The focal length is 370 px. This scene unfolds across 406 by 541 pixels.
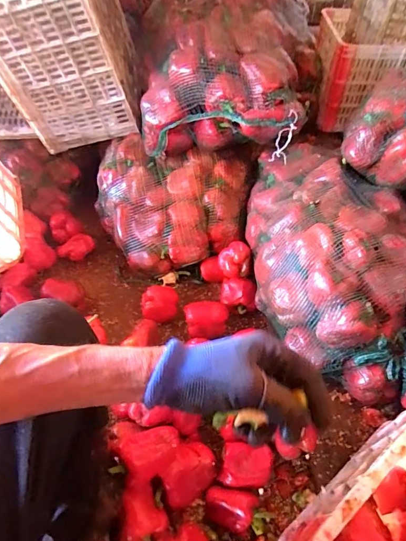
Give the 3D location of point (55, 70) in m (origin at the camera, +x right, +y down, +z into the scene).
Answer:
(-0.376, -0.499, 1.044)

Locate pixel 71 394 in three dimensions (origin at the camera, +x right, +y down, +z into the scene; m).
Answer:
(-0.112, 0.108, 0.311)

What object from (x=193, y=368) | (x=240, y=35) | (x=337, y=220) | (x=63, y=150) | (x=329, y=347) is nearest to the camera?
(x=193, y=368)

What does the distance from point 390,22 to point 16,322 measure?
4.827 ft

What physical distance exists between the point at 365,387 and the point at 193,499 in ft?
1.348

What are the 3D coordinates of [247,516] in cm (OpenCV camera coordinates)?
(8.0, 44.2, 61.2)

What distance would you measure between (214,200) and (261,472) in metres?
0.686

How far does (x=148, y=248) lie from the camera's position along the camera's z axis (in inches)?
40.85

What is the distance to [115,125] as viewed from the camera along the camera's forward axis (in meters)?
1.195

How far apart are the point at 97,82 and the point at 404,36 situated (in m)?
1.019

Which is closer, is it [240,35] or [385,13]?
[240,35]

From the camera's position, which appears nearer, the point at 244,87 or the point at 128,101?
the point at 244,87

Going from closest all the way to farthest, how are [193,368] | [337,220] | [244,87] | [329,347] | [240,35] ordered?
[193,368]
[329,347]
[337,220]
[244,87]
[240,35]

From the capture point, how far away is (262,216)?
99.0cm

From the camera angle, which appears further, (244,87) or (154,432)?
(244,87)

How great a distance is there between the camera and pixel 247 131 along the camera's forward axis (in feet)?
3.376

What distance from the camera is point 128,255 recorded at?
41.94 inches

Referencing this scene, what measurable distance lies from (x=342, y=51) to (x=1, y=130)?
45.17 inches

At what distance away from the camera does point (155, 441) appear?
64.5 cm

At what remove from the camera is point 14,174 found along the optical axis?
119.0 cm

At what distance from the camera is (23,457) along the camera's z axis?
0.336 m

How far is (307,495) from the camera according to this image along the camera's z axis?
2.204 feet

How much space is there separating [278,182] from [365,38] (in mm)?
782
